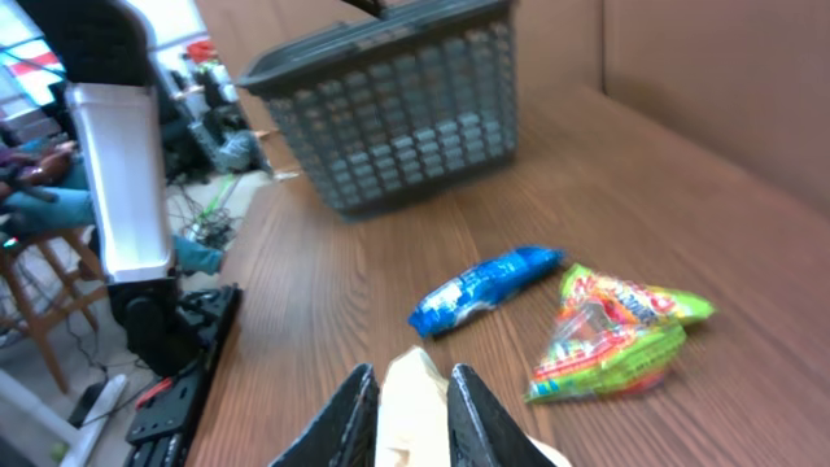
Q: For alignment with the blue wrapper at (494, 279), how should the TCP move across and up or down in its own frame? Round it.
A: Go 9 cm to the right and 17 cm down.
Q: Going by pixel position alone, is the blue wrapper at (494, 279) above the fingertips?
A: Yes.
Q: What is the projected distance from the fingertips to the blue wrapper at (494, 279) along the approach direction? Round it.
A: 34 cm or so.
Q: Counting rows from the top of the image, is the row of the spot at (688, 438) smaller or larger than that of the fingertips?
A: The row number is larger for the spot at (688, 438).
